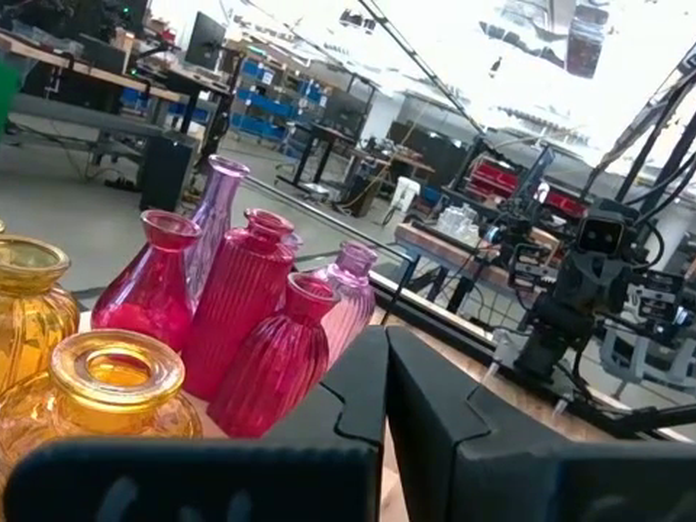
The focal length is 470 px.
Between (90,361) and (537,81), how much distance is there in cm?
537.9

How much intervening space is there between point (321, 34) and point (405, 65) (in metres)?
1.01

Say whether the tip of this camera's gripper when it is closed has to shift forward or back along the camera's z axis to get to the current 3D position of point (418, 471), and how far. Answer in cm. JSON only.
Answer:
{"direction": "back", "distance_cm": 3.4}

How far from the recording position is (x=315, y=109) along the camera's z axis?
545.2 cm

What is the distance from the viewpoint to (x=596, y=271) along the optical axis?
554 mm

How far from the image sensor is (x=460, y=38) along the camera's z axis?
15.944 ft

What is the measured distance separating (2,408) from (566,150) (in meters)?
5.35

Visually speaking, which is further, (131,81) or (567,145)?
(567,145)

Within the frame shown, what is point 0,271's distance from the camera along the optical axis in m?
0.18

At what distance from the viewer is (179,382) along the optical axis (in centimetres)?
17.1

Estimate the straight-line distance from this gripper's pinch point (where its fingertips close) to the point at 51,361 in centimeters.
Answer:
11.7

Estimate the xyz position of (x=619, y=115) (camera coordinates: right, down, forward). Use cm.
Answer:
(261.7, -140.3, 450.3)

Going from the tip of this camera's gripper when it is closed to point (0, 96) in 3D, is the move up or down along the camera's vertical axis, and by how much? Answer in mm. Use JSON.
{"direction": "up", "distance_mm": 947}

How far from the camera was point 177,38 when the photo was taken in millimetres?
4013

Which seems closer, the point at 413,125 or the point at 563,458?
the point at 563,458

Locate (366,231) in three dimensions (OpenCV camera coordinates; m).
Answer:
(0.204, -0.335, 5.327)

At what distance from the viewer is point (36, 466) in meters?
0.03

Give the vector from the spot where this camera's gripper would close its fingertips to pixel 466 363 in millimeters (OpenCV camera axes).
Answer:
(171, 136, 608)

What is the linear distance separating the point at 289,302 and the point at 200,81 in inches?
155.60

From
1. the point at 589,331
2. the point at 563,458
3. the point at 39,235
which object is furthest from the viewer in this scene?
the point at 39,235

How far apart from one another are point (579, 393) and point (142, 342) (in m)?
0.69

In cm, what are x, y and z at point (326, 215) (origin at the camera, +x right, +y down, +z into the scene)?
(-24.2, -52.3, 540.8)

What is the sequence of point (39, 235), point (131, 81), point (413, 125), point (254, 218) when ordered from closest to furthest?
point (254, 218)
point (39, 235)
point (131, 81)
point (413, 125)

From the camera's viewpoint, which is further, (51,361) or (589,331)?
(589,331)

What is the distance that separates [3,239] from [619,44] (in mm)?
5096

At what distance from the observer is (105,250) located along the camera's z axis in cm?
255.7

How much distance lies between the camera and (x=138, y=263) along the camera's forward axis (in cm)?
32.2
